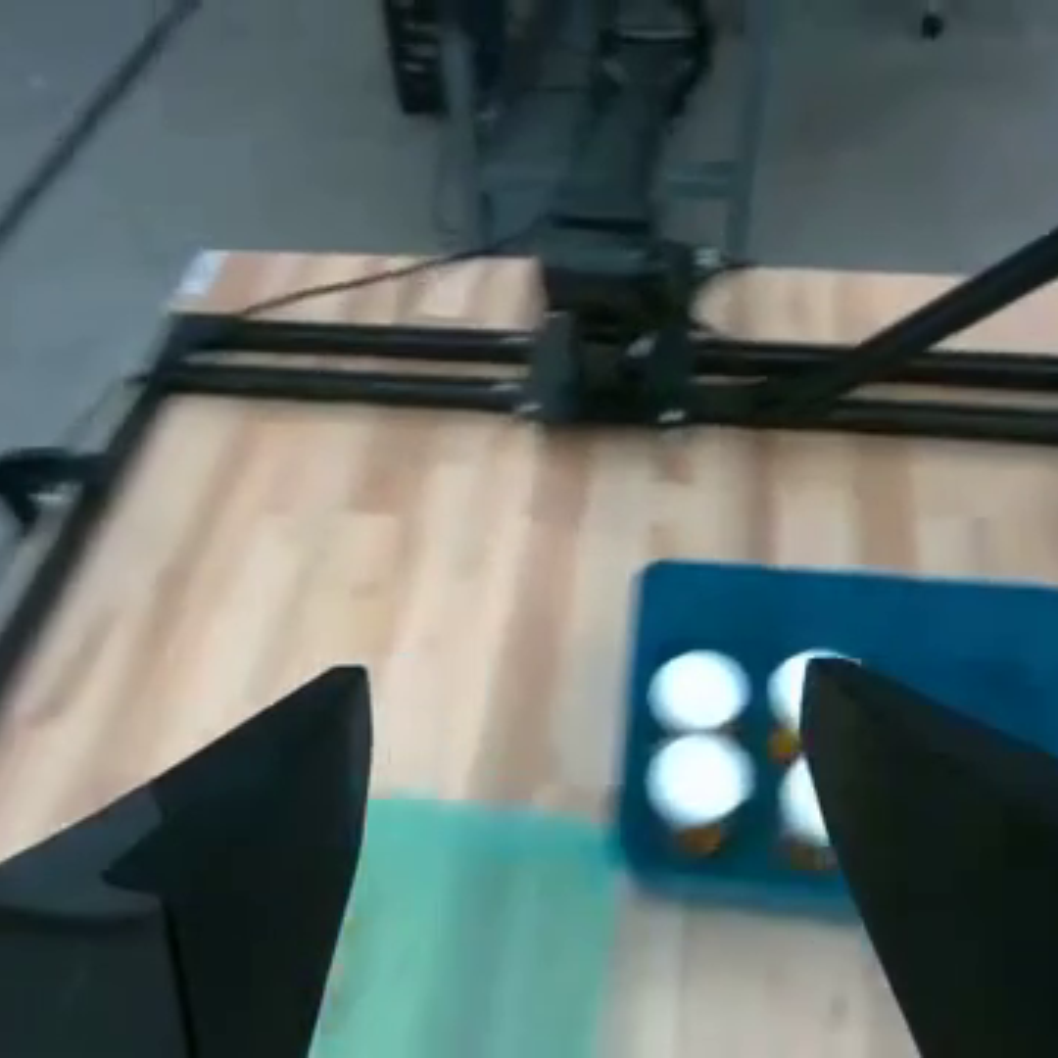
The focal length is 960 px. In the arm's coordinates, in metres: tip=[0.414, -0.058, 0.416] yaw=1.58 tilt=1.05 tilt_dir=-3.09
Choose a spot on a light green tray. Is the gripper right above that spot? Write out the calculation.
Light green tray: pixel (468, 980)
Going straight down, the gripper lands: below the picture
Offset right in the picture ~ -0.053 m
Offset up in the picture ~ 0.085 m
Picture right, in the arm's axes = (cos(yaw), sin(yaw)) = (cos(1.58), sin(1.58)) = (-0.009, 1.000)
Picture up, in the arm's axes = (-sin(yaw), cos(yaw)) = (-1.000, -0.009)
Move = offset right * picture right + offset up * picture up = -0.053 * (-0.009, 1.000) + 0.085 * (-1.000, -0.009) = (-0.085, -0.054) m
Goal = tip + move = (0.414, -0.058) + (-0.085, -0.054) = (0.329, -0.112) m
Distance to move = sqrt((-0.085)**2 + (-0.054)**2) = 0.101 m
Lined up (within 0.02 m)? 0.101 >= 0.02, so no
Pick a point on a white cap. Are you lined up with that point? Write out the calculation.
White cap: pixel (697, 768)
Going straight down, the gripper lands: below the picture
Offset right in the picture ~ 0.068 m
Offset up in the picture ~ 0.164 m
Picture right, in the arm's axes = (cos(yaw), sin(yaw)) = (cos(1.58), sin(1.58)) = (-0.009, 1.000)
Picture up, in the arm's axes = (-sin(yaw), cos(yaw)) = (-1.000, -0.009)
Move = offset right * picture right + offset up * picture up = 0.068 * (-0.009, 1.000) + 0.164 * (-1.000, -0.009) = (-0.165, 0.067) m
Goal = tip + move = (0.414, -0.058) + (-0.165, 0.067) = (0.249, 0.009) m
Distance to move = sqrt((-0.165)**2 + 0.067**2) = 0.178 m
Lined up (within 0.02 m)? 0.178 >= 0.02, so no
